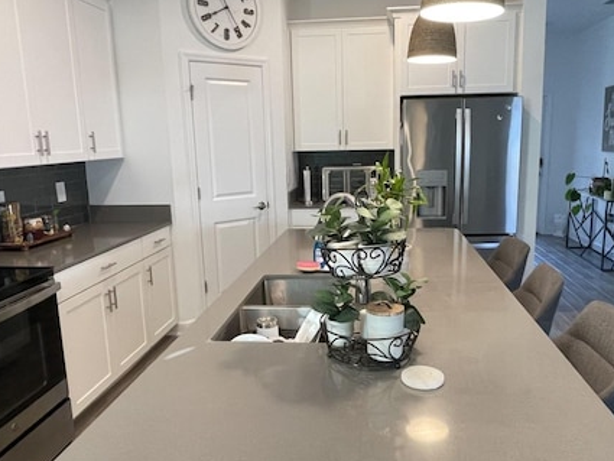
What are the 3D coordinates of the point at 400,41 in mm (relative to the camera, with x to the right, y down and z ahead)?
(741, -1487, 3794)

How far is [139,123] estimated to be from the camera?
361cm

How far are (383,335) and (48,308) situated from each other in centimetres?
168

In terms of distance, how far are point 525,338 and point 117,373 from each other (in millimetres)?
2373

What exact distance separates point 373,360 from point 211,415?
398 mm

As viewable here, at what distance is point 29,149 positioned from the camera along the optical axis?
2.67 m

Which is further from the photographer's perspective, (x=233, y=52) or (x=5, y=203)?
(x=233, y=52)

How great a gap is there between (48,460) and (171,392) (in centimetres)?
152

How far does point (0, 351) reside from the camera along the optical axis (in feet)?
6.50

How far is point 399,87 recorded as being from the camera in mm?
3852

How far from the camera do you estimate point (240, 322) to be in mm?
1742

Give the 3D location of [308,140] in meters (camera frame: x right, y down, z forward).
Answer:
(0.02, -0.79, 4.31)

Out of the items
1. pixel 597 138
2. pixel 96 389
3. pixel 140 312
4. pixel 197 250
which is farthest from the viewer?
pixel 597 138

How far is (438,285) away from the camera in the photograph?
1919 millimetres

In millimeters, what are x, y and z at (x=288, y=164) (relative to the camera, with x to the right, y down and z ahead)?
(-152, -567, 4192)

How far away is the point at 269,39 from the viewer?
391 cm

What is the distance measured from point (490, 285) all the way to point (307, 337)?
0.82 m

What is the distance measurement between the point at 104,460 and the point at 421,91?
138 inches

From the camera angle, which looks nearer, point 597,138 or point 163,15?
point 163,15

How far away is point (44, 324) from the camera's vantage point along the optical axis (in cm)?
221

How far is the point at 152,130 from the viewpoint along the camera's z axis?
3.61 metres

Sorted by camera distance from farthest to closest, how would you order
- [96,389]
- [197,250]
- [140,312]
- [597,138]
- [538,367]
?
[597,138] > [197,250] > [140,312] > [96,389] > [538,367]
